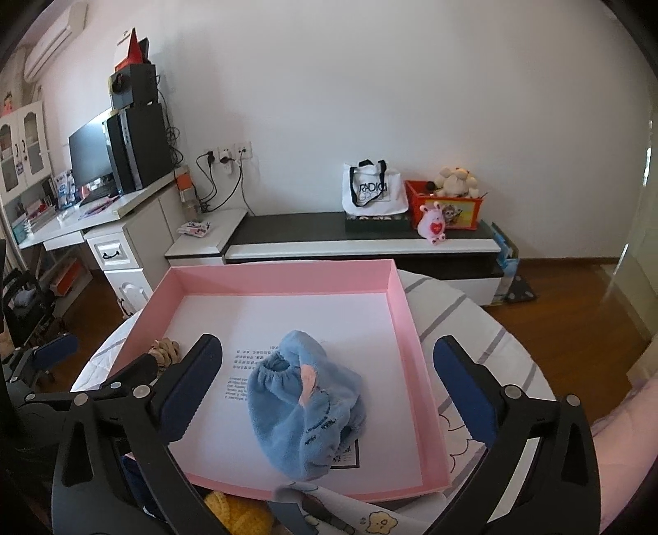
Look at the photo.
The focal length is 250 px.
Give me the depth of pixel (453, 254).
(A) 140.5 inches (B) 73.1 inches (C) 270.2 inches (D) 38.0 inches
(D)
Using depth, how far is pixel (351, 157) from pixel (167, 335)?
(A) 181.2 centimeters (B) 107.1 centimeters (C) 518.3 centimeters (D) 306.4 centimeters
(B)
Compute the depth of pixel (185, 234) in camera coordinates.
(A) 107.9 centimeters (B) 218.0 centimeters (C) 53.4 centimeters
(A)
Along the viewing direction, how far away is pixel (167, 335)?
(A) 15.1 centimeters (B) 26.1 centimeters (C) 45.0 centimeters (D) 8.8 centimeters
(B)
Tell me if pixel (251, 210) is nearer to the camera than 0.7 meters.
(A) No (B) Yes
(A)
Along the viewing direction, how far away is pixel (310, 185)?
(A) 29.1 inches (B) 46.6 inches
(B)
